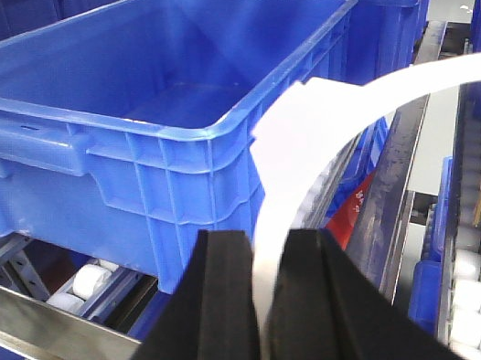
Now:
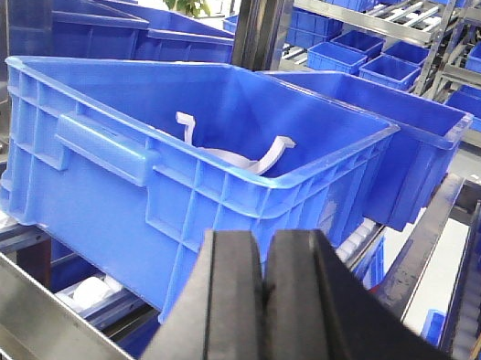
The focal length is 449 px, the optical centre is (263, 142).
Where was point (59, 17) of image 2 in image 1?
out of view
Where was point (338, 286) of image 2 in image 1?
on the gripper
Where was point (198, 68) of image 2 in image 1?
[125, 6]
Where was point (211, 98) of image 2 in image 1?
[154, 32]
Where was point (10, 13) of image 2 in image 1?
out of view
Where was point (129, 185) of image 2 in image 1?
[71, 177]
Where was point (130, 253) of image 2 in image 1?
[108, 235]
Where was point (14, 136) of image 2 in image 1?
out of view
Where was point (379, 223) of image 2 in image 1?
hidden
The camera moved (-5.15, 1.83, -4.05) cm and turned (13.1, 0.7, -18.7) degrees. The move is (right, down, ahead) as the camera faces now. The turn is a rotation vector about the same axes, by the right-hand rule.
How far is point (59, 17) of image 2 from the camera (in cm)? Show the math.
Match in image 1: out of view, so can't triangulate
Estimated depth ~ 71.2 cm
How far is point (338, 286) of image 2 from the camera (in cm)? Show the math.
Match in image 1: it moves with the camera, so can't triangulate
Estimated depth ~ 8.9 cm
